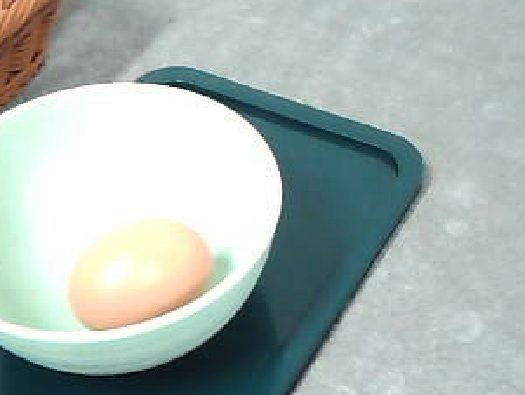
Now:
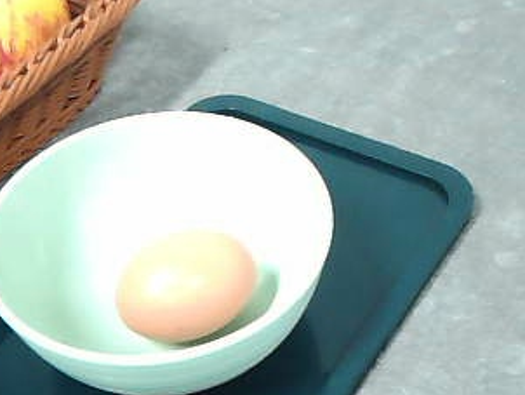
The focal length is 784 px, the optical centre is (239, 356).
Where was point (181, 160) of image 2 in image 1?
[127, 133]
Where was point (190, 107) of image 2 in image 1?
[136, 79]
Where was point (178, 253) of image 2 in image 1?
[126, 227]
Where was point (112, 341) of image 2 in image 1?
[59, 319]
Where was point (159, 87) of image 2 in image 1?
[104, 60]
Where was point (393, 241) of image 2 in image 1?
[345, 212]
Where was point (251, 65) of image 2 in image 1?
[198, 36]
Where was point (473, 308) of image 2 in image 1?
[425, 278]
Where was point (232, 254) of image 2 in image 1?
[181, 228]
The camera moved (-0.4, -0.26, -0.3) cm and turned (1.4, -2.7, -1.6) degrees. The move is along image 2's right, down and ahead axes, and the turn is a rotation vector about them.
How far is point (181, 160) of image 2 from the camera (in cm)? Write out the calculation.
Same point in image 1: (127, 133)
Lens distortion: small
Corrected for the turn = (127, 133) rotated by (-1.4, 2.7, 1.6) degrees = (171, 152)
Disparity in x = 171 - 181 = -10 px
Pixels from centre = 171 - 239 = -68 px
Depth = (focal length * move right - pixels from centre * move ahead) / disparity = (784 * (-0.4) - (-68) * (-0.3)) / (-10) = (-313.6 - 20.4) / (-10) = -334 / (-10) = 33.4 cm
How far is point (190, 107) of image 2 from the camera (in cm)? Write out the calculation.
Same point in image 1: (136, 79)
Lens distortion: small
Corrected for the turn = (136, 79) rotated by (-1.4, 2.7, 1.6) degrees = (181, 99)
Disparity in x = 181 - 190 = -9 px, too small to triangulate
Estimated depth: about 43.7 cm
